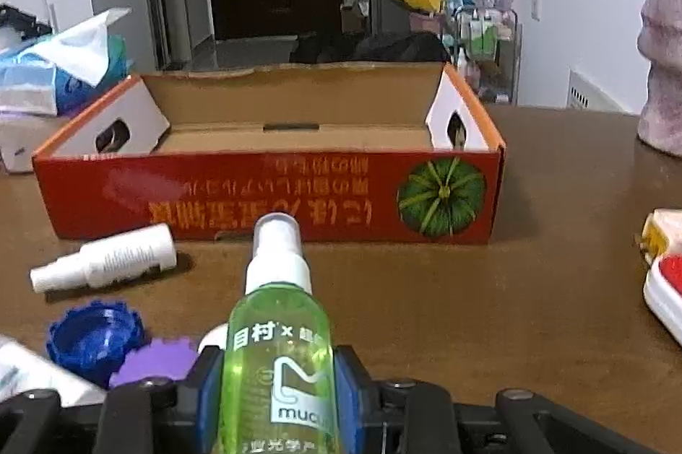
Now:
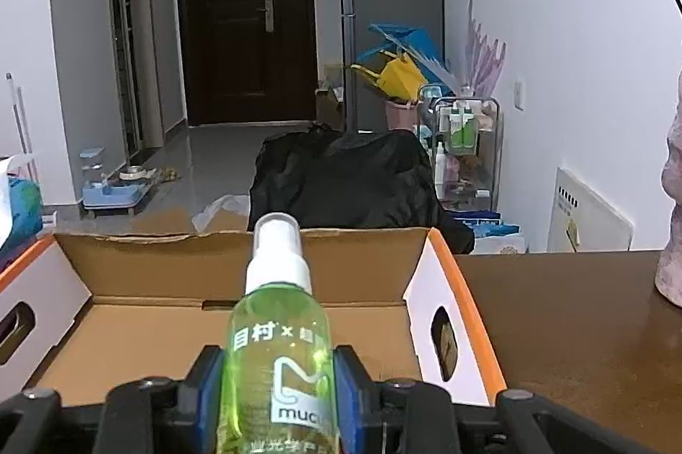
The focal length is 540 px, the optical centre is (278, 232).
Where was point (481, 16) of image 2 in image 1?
out of view
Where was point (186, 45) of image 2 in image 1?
out of view
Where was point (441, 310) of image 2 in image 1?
[455, 116]
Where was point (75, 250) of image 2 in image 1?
[157, 87]
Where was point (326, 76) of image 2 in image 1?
out of view
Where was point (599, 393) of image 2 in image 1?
[582, 188]
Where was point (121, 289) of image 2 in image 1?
[196, 118]
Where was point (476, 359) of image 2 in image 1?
[479, 127]
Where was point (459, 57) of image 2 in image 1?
out of view
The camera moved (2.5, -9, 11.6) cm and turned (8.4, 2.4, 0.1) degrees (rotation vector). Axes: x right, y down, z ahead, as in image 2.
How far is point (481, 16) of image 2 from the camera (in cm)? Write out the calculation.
Match in image 1: out of view, so can't triangulate
Depth: about 198.4 cm
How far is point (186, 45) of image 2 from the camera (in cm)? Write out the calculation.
Match in image 1: out of view, so can't triangulate
Depth: about 450.1 cm
